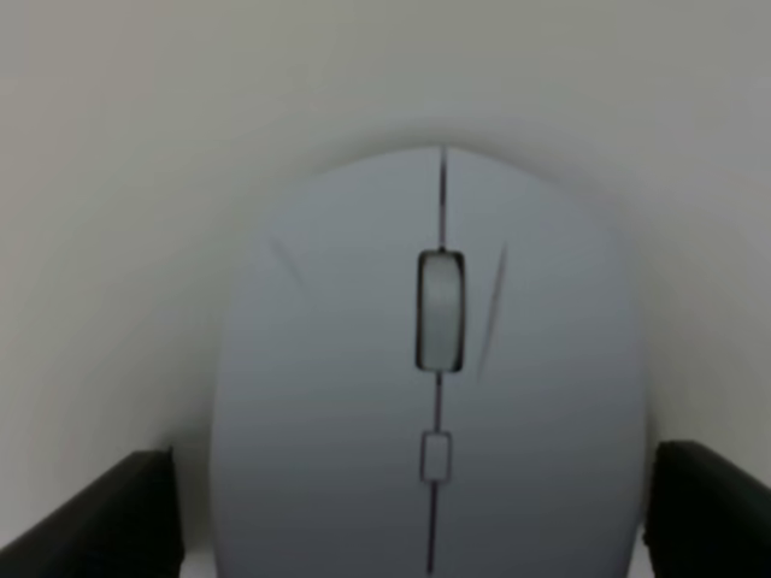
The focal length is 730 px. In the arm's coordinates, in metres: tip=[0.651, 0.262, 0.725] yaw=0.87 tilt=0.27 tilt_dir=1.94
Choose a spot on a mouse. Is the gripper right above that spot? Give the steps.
Mouse: pixel (434, 363)
Where the gripper would land: (412, 471)
Offset right in the image: about -0.001 m
Offset up in the image: about 0.025 m
Image right, in the arm's axes = (cos(yaw), sin(yaw)) = (cos(0.87), sin(0.87)) = (0.645, 0.764)
Image up, in the arm's axes = (-sin(yaw), cos(yaw)) = (-0.764, 0.645)
Move = offset right * image right + offset up * image up = -0.001 * (0.645, 0.764) + 0.025 * (-0.764, 0.645) = (-0.020, 0.015) m
New position = tip + move = (0.651, 0.262) + (-0.020, 0.015) = (0.631, 0.277) m
Length of the move = sqrt((-0.020)^2 + 0.015^2) = 0.025 m
Lined up (within 0.02 m)? 0.025 >= 0.02, so no
